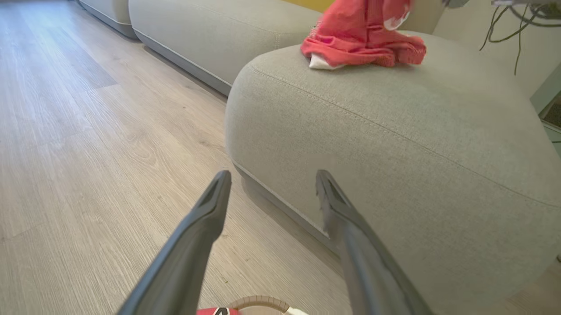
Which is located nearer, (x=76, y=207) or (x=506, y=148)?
(x=506, y=148)

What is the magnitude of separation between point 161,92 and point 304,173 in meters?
0.841

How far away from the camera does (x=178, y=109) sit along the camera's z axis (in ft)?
2.774

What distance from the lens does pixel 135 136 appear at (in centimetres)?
69.6

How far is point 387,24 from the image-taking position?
31.6 cm

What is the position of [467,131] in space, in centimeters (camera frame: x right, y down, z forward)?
(24.3, -2.4, 26.7)

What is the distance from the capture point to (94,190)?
0.524m

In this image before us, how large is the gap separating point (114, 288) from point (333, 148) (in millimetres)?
464

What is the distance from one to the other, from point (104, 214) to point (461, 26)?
1.631 metres

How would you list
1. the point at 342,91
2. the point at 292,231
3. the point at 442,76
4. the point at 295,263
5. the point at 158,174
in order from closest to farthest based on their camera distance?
the point at 342,91, the point at 442,76, the point at 295,263, the point at 292,231, the point at 158,174

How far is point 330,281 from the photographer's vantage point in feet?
1.457

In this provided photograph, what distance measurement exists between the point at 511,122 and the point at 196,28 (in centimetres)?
95.5

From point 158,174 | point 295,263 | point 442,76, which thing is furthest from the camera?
point 158,174

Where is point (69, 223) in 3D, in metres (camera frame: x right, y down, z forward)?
(-0.459, 0.163, 0.452)

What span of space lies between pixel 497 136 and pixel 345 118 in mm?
195

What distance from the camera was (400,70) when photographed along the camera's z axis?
1.201ft

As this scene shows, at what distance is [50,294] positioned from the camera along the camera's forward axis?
35.2cm

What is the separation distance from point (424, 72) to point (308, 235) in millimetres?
417

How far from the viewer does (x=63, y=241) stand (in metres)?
0.422

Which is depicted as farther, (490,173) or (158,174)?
(158,174)

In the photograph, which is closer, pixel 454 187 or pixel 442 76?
pixel 454 187

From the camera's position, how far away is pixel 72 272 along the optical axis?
38.5 cm

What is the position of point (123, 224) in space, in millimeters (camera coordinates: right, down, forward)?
(-347, 167, 471)
